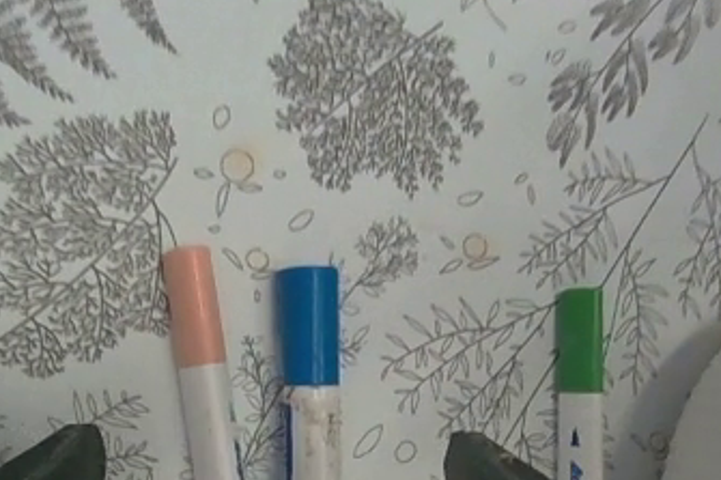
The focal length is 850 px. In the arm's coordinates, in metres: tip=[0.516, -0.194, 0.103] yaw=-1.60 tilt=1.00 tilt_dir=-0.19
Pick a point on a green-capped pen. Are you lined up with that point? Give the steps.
Green-capped pen: at (577, 390)
Going straight down, the gripper lands at: (212, 442)
Gap right in the image ≈ 0.105 m
Gap up in the image ≈ 0.015 m
Image right, in the arm's axes = (cos(yaw), sin(yaw)) = (cos(-1.60), sin(-1.60)) = (-0.029, -1.000)
Image up, in the arm's axes = (-sin(yaw), cos(yaw)) = (1.000, -0.029)
Move = gap right × image right + gap up × image up = 0.105 × (-0.029, -1.000) + 0.015 × (1.000, -0.029) = (0.012, -0.105) m
Goal = tip + move = (0.516, -0.194) + (0.012, -0.105) = (0.528, -0.299) m
Length of the move = √(0.012² + (-0.105)²) = 0.106 m
Lined up (within 0.02 m)? 0.106 ≥ 0.02, so no
